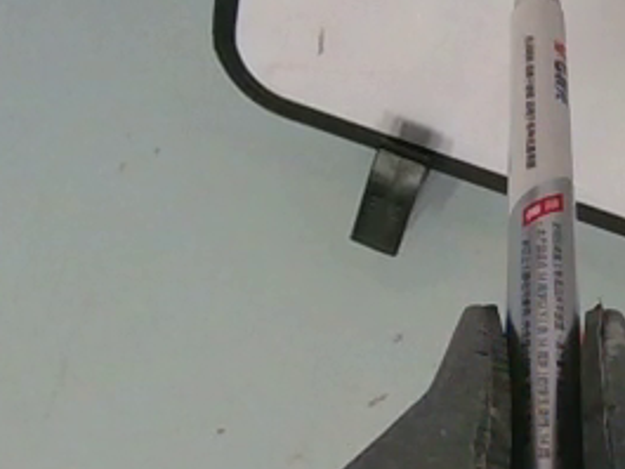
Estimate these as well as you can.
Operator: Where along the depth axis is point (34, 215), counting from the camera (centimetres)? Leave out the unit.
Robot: 30
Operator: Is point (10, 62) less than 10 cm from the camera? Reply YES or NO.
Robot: NO
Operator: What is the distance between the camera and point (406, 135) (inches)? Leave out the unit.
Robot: 10
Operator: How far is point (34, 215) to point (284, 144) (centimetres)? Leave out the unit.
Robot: 7
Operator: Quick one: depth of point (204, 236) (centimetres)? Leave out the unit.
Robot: 29
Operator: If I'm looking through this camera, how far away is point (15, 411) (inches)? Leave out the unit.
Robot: 11
